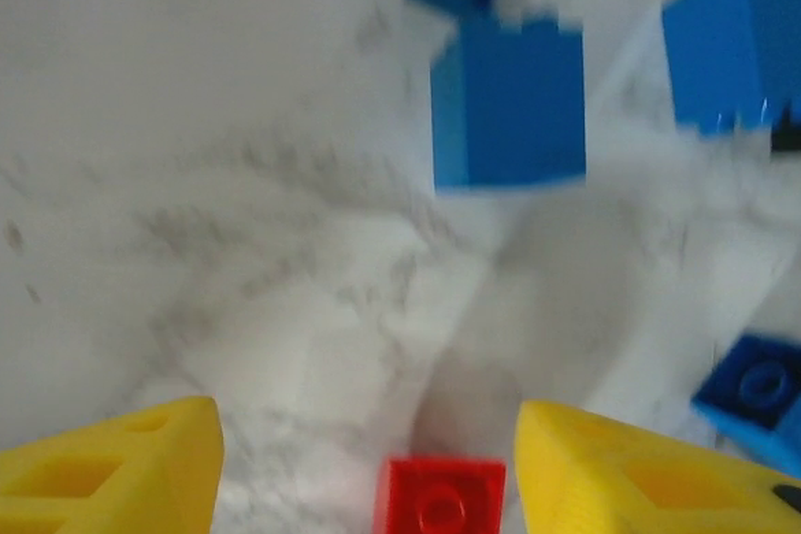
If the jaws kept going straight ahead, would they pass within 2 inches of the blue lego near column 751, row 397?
No
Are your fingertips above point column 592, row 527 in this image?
Yes
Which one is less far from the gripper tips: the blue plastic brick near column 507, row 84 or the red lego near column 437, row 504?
The red lego
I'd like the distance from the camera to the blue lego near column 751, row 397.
6.3 inches
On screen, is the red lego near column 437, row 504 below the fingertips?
Yes
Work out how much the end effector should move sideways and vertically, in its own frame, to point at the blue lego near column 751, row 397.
Right: 4.5 inches, down: 1.7 inches
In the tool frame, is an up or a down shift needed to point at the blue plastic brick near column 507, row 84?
Up
